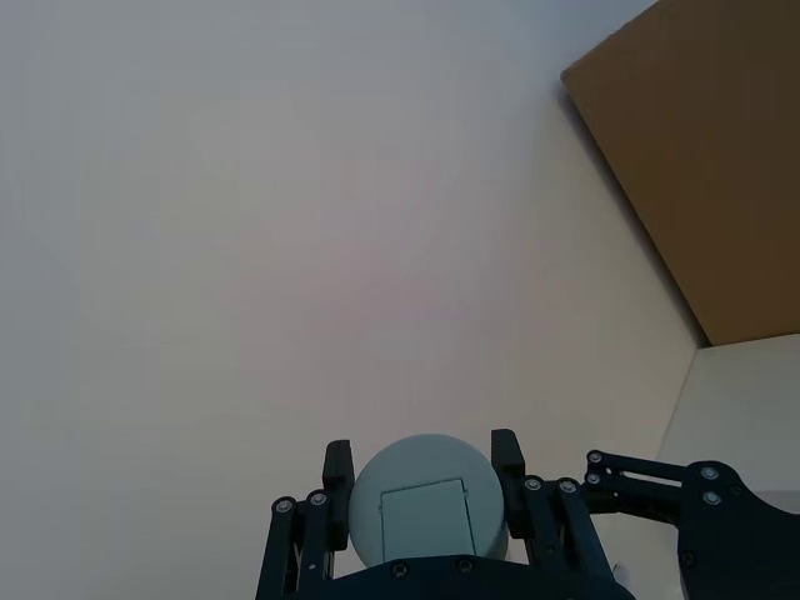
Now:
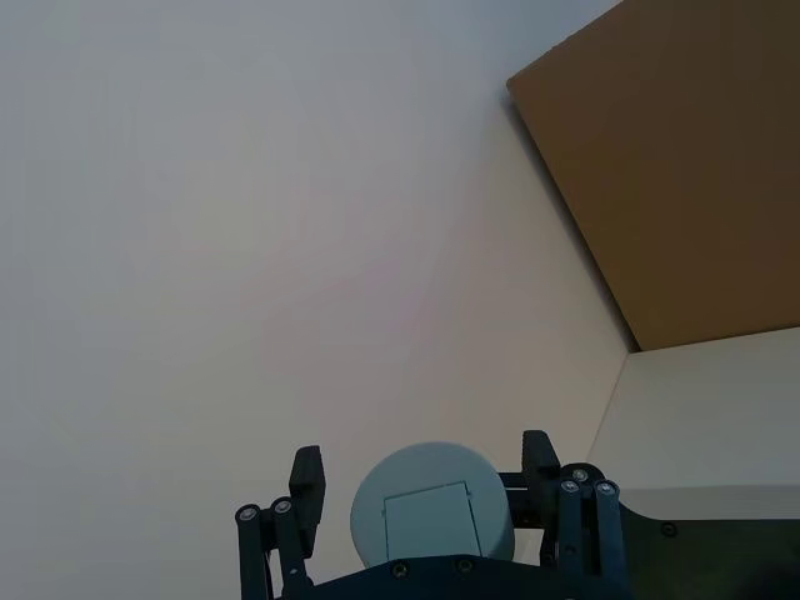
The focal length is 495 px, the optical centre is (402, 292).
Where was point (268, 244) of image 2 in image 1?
[331, 250]
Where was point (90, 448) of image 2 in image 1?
[180, 444]
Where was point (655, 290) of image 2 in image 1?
[726, 282]
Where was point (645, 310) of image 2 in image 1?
[715, 303]
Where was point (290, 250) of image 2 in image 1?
[352, 256]
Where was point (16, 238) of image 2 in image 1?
[113, 255]
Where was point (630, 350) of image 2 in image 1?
[700, 345]
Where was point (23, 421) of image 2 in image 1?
[124, 420]
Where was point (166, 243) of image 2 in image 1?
[240, 253]
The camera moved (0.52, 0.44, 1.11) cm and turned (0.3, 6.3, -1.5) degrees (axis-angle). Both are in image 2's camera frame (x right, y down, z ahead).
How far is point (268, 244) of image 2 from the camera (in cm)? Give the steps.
Match in image 1: (331, 250)
Lens distortion: small
With the camera's turn undone = (331, 250) rotated by (-0.3, -6.3, 1.5) degrees = (276, 249)
Shift in x = 276 − 268 = 8 px, too small to triangulate
Estimated depth ≈ 43.9 cm
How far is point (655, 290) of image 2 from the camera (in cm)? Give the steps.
Match in image 1: (726, 282)
Lens distortion: small
With the camera's turn undone = (726, 282) rotated by (-0.3, -6.3, 1.5) degrees = (653, 292)
Shift in x = 653 − 655 = -2 px, too small to triangulate
Estimated depth ≈ 82.8 cm
